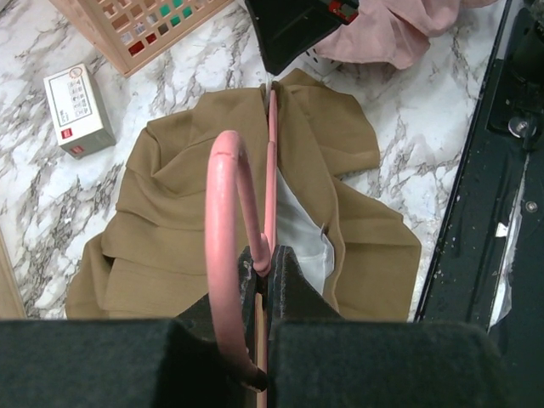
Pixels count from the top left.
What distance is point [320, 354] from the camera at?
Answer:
about 1.2 in
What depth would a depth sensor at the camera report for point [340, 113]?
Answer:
about 16.9 in
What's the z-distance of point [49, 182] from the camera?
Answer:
about 18.2 in
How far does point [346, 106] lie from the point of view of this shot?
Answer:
about 17.1 in
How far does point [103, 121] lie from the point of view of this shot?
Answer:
about 17.9 in
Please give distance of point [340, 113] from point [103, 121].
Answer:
about 11.2 in
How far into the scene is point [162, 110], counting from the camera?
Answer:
about 19.1 in
